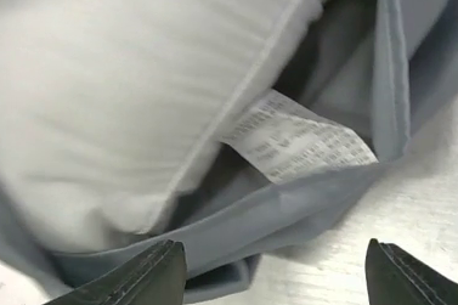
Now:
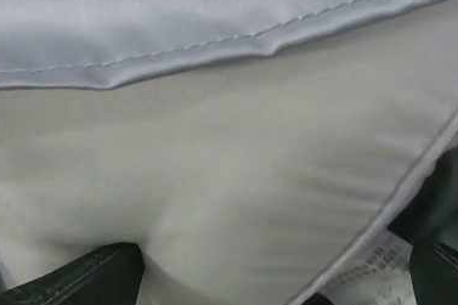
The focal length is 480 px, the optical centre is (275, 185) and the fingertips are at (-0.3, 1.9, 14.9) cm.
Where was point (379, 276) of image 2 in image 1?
[271, 122]
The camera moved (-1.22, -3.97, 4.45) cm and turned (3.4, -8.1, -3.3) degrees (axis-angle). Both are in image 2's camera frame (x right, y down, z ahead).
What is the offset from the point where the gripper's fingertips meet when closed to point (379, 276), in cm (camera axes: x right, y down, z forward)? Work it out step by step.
Same point in image 1: (271, 122)
Lens distortion: small
Without the rotation = (271, 122) rotated by (-3.4, 8.1, 3.3) degrees = (342, 152)
Parallax in y = 152 - 276 = -124 px
Pixels from centre = 152 - 185 = -33 px
Depth = (focal length × move down - pixels from centre × move ahead) / parallax = (480 × (-3.97) - (-33) × 4.45) / (-124) = (-1905.6 - (-146.85)) / (-124) = -1758.75 / (-124) = 14.2 cm
Right of the camera = (x - centre x) × depth / focal length = (379 - 275) × 14.2 / 480 = 3.1 cm
Down from the camera = (y - centre y) × depth / focal length = (276 - 185) × 14.2 / 480 = 2.7 cm
From the fingertips = (right, down, depth) - fingertips = (3.1, 2.7, 14.2) - (-0.3, 1.9, 14.9) = (3.4, 0.8, -0.7) cm
Between the fingers? maybe
